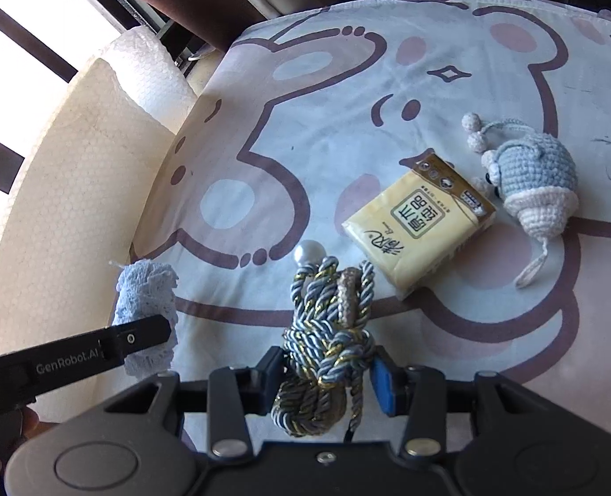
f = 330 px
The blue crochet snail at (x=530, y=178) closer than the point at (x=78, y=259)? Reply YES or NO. YES
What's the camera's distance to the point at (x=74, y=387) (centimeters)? ~28.0 cm
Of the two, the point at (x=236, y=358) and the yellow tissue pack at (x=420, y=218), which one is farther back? The point at (x=236, y=358)
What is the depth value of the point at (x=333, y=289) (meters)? ~0.140 m
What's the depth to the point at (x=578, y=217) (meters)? ~0.155 m
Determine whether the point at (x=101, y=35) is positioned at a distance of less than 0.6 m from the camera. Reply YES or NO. YES
